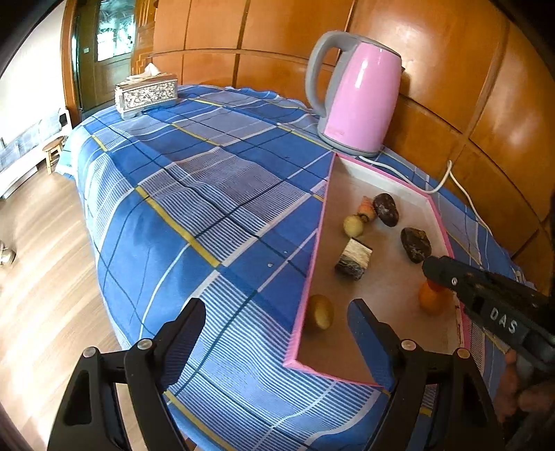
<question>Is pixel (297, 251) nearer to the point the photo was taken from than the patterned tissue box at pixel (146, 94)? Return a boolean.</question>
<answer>true</answer>
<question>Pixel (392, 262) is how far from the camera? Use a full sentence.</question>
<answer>Seen from the camera, pixel (392, 262) lies at a depth of 8 inches.</answer>
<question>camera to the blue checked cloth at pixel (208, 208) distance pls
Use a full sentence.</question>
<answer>The range from the camera to the blue checked cloth at pixel (208, 208) is 8 inches.</answer>
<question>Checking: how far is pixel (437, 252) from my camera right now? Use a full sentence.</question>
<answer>The camera's distance to pixel (437, 252) comes out to 9 inches.</answer>
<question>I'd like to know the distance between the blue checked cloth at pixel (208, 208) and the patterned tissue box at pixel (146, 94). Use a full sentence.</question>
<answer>The distance separating the blue checked cloth at pixel (208, 208) and the patterned tissue box at pixel (146, 94) is roughly 17 inches.</answer>
